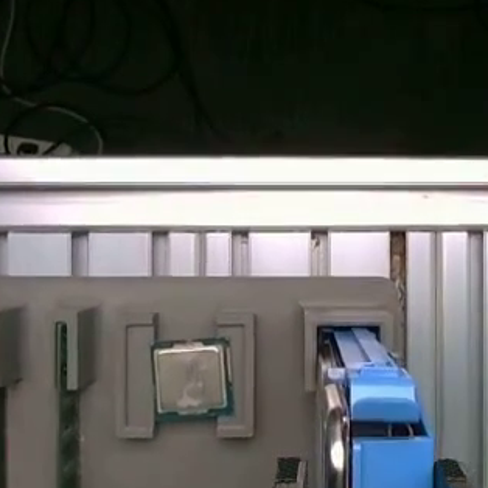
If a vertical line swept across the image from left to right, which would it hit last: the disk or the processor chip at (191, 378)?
the disk

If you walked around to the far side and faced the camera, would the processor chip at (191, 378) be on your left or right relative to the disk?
right

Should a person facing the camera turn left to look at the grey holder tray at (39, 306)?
no

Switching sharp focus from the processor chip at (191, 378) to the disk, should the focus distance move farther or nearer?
nearer

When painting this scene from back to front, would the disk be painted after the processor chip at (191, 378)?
yes

